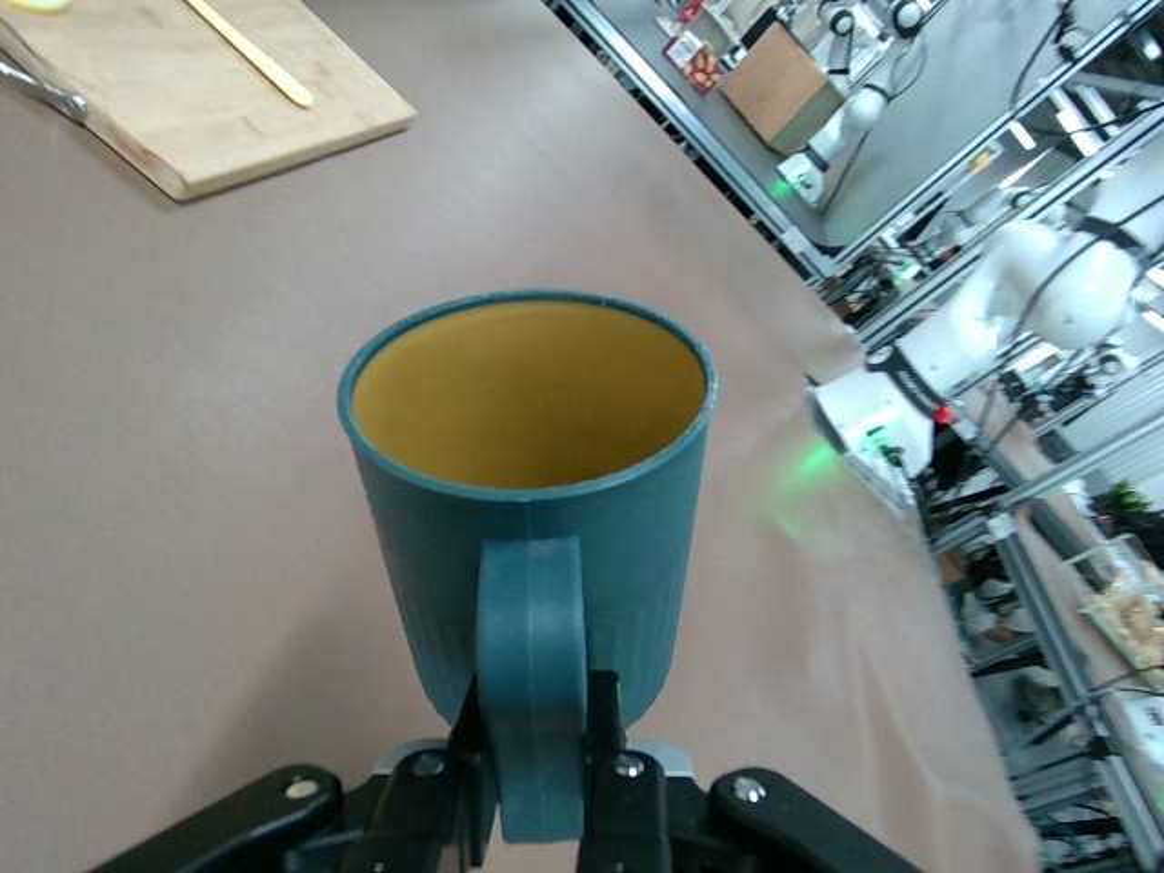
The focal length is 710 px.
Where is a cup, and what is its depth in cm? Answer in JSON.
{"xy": [528, 426], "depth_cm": 19.5}
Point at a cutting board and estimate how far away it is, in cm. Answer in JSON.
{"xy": [179, 104], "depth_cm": 43.5}
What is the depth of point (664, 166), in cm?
136.8
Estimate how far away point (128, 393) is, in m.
0.32
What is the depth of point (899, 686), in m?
0.70
